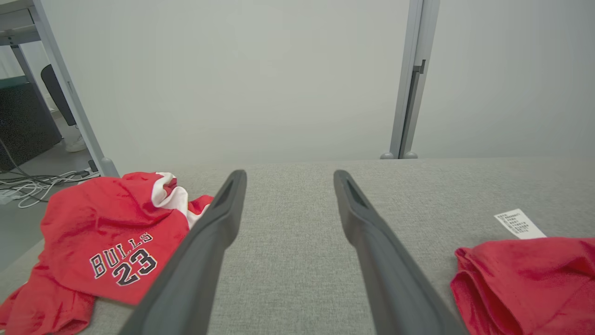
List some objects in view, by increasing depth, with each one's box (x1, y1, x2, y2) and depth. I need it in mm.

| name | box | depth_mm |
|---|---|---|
| red folded cloth | [0, 172, 213, 335] | 239 |
| white paper tag | [495, 209, 546, 239] | 240 |
| white partition panel | [411, 0, 595, 158] | 575 |
| white partition panel | [42, 0, 410, 174] | 642 |

